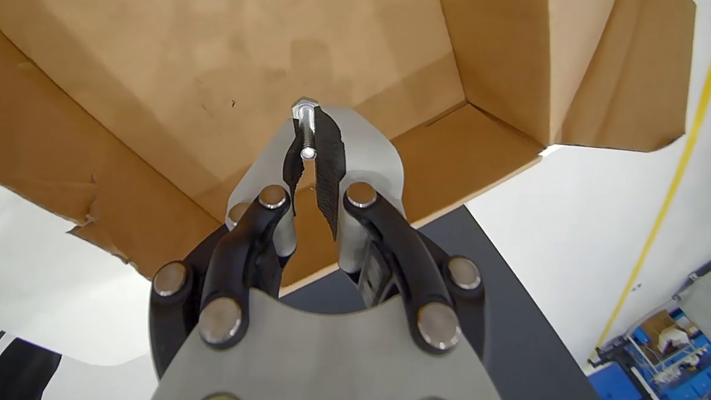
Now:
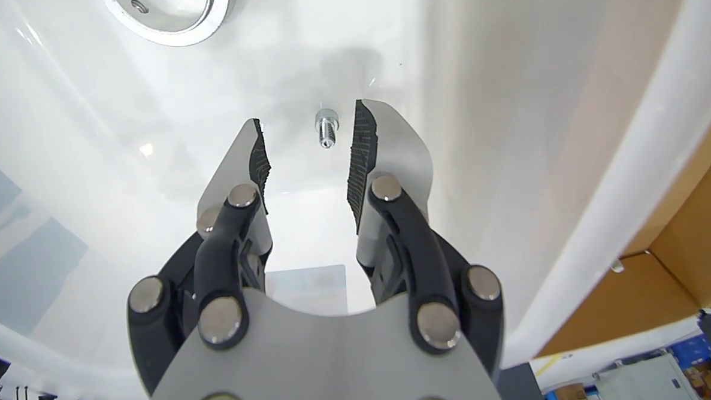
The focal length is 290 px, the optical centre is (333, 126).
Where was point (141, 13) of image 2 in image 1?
out of view
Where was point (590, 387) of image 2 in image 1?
[675, 310]
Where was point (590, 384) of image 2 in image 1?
[674, 307]
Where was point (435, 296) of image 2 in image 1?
on the gripper
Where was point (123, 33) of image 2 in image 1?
out of view
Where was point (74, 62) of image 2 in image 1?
out of view
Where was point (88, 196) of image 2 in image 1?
out of view
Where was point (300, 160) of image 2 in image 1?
out of view
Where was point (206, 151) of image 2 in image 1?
out of view
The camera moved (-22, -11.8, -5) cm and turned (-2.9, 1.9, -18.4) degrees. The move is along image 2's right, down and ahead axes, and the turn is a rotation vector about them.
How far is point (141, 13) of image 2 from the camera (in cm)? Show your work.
Same point in image 1: out of view, so can't triangulate
Depth by eye ~ 11.2 cm
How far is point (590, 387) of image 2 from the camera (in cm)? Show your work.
Same point in image 1: (675, 310)
Lens distortion: too large to triangulate
Depth by eye ~ 441.0 cm
